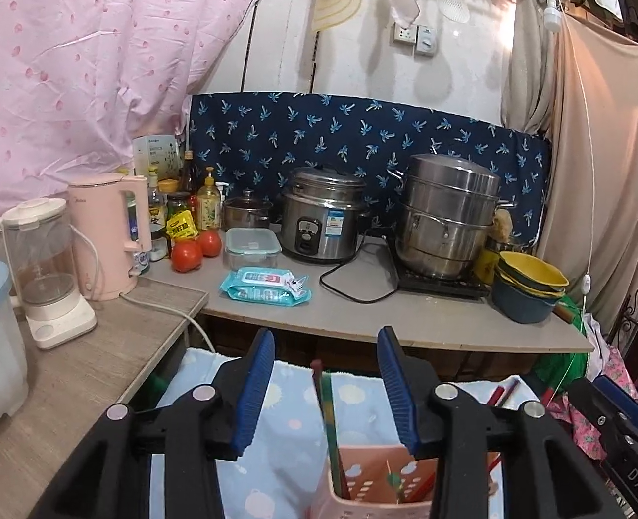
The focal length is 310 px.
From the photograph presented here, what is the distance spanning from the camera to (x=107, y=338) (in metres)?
0.421

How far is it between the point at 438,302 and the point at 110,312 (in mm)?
782

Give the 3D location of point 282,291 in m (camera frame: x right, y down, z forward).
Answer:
(-0.080, 0.070, 0.668)

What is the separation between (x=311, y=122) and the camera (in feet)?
3.312

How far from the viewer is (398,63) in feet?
3.247

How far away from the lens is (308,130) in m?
1.022

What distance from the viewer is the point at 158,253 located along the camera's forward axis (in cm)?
77.0

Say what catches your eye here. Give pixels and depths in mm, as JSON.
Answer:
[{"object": "green chopstick", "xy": [331, 433], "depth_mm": 213}]

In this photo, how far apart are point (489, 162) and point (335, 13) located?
77.7 centimetres

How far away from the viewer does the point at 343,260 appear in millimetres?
925

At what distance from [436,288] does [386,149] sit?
0.528 m

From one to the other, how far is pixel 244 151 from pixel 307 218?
46.3cm

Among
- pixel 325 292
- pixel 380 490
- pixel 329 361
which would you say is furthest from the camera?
pixel 325 292

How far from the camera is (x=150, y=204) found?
0.803 meters

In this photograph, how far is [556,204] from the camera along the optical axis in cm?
88.0

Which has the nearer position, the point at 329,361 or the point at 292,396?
the point at 292,396

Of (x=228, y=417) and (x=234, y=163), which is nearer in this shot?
(x=228, y=417)

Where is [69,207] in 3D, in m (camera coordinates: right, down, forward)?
(-0.476, -0.095, 0.427)
